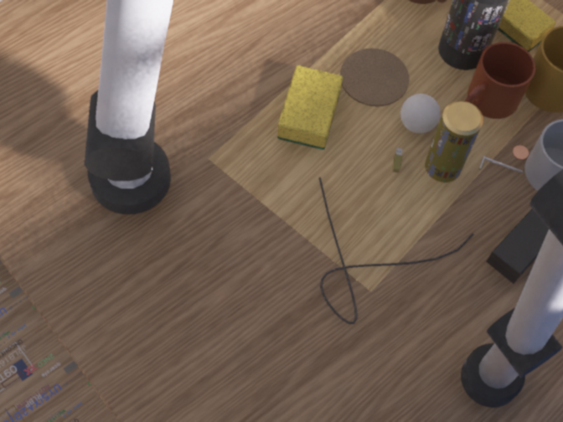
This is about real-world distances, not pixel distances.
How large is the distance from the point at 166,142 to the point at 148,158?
6.84 inches

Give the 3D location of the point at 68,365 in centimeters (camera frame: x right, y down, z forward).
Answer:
(-44.3, 32.1, 183.4)

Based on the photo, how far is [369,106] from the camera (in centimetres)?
129.6

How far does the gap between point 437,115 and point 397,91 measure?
0.09m

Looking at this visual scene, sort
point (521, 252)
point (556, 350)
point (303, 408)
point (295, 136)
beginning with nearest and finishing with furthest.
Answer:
point (556, 350), point (303, 408), point (521, 252), point (295, 136)

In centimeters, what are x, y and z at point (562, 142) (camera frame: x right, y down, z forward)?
(40.5, -9.8, 125.6)

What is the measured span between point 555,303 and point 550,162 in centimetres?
47.8

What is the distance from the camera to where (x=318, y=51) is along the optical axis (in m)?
1.34

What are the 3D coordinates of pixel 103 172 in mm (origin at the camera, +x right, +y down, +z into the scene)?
(-224, -48, 1111)

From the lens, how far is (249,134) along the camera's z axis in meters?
1.26

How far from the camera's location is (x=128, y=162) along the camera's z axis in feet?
3.57

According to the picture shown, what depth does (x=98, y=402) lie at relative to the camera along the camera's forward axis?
180.1 cm

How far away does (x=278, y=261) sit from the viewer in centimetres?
117.6

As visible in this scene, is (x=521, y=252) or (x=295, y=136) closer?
(x=521, y=252)

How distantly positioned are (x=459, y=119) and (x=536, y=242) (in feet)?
0.65

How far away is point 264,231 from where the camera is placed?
119.5 cm

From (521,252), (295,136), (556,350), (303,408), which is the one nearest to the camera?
(556,350)

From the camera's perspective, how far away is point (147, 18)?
2.858 feet

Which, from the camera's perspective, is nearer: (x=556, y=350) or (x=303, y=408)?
(x=556, y=350)

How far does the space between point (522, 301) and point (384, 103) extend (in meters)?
0.54

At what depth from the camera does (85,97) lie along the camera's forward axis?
1.28m

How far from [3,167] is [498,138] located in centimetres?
70.6
